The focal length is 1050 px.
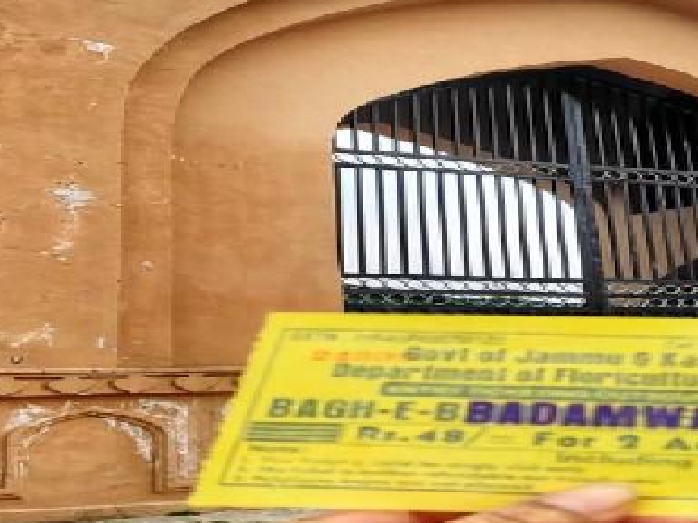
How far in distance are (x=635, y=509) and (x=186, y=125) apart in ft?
17.5

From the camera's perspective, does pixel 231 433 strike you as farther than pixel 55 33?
No

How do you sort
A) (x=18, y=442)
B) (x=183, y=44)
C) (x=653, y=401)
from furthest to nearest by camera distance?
(x=183, y=44) → (x=18, y=442) → (x=653, y=401)

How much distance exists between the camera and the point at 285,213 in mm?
5953

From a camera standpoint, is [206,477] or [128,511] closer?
[206,477]

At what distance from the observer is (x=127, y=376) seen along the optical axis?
501 centimetres

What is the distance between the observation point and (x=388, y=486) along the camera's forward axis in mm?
885

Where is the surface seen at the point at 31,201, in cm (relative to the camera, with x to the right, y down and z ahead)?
(-144, -29, 518)

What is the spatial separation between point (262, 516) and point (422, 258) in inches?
93.4

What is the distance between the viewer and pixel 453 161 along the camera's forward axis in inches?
267

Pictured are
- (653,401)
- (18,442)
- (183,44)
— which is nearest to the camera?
(653,401)

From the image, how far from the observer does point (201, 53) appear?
19.4 ft

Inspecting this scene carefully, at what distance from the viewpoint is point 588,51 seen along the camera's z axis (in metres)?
7.00

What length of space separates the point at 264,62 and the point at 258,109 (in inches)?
12.6

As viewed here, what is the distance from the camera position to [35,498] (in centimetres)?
482

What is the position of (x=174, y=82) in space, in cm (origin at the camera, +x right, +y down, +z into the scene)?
(-91, -96, 580)

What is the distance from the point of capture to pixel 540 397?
90 centimetres

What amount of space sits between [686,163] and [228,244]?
138 inches

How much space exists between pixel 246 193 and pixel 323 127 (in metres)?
0.64

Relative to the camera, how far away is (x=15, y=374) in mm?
4885

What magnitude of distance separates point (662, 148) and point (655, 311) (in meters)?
1.31

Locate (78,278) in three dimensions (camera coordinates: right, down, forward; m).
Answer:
(-1.21, 0.07, 5.11)

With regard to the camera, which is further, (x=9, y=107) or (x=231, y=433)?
(x=9, y=107)
